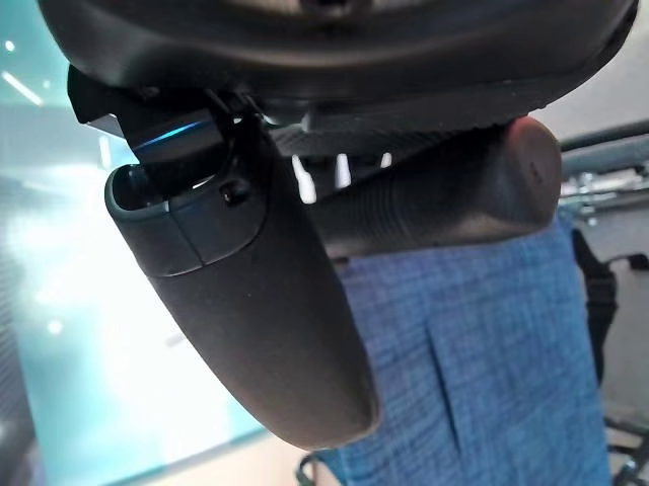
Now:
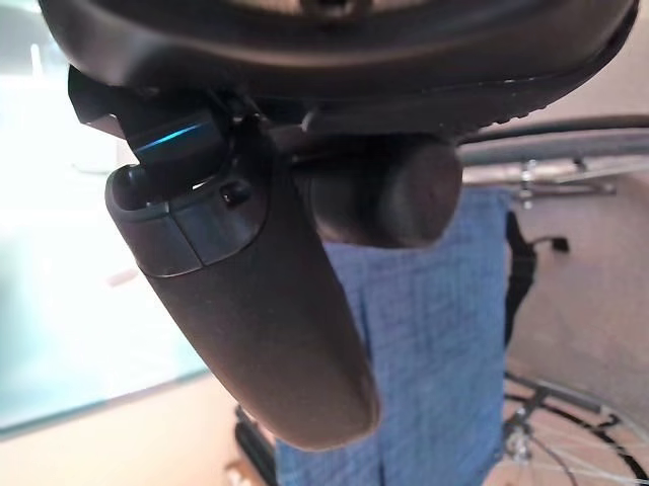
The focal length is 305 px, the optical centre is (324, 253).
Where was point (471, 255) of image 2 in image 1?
[540, 280]
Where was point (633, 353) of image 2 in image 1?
out of view
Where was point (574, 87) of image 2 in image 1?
on the gripper
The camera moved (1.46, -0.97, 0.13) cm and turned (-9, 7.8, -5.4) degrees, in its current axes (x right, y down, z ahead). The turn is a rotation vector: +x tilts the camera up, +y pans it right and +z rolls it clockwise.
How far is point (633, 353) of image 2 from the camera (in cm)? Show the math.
Match in image 1: out of view, so can't triangulate
Depth ≈ 58.7 cm
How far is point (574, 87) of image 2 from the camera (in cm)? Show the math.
Match in image 1: it moves with the camera, so can't triangulate
Depth ≈ 5.2 cm
